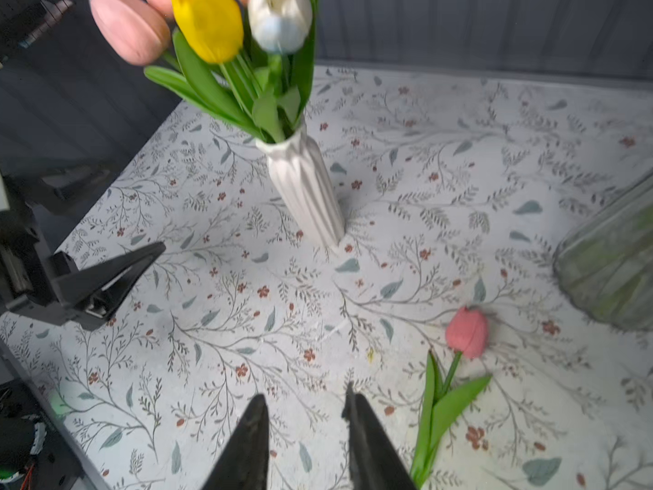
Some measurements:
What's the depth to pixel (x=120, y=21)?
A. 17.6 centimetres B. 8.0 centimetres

A. 17.6 centimetres

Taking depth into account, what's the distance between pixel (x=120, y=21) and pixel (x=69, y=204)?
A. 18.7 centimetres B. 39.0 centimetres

A. 18.7 centimetres

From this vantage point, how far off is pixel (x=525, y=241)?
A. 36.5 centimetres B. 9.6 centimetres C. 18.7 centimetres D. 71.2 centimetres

A. 36.5 centimetres

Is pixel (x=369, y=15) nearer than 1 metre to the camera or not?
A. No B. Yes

B. Yes

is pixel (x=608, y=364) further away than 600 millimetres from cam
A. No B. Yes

A. No

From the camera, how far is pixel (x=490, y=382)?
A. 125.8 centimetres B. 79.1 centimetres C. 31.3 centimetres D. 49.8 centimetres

C. 31.3 centimetres

